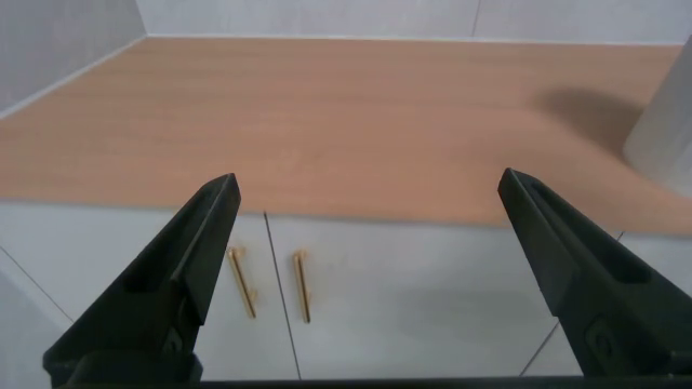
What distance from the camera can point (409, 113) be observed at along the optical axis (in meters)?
0.531

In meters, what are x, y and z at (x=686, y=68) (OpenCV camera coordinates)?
(0.347, -0.133, 0.356)

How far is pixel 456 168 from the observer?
1.387ft

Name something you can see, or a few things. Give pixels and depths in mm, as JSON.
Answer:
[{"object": "bench", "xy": [323, 108], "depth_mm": 542}]

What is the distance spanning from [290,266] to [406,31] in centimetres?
63.3

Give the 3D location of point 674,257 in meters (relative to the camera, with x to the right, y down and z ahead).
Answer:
(0.398, 0.072, 0.423)

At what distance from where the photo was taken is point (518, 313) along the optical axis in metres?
0.518

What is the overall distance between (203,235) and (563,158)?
0.471 metres

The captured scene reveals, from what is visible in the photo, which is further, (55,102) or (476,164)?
(55,102)

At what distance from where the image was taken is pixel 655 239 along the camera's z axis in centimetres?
39.9

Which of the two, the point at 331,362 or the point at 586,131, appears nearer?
the point at 586,131

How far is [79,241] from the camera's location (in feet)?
1.449

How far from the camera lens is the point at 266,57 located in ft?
2.358

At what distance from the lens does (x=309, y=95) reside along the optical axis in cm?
57.6

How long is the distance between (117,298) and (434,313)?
1.678ft

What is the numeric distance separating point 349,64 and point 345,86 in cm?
11.7

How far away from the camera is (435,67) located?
0.683m

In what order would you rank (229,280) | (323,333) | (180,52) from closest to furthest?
(229,280) < (323,333) < (180,52)
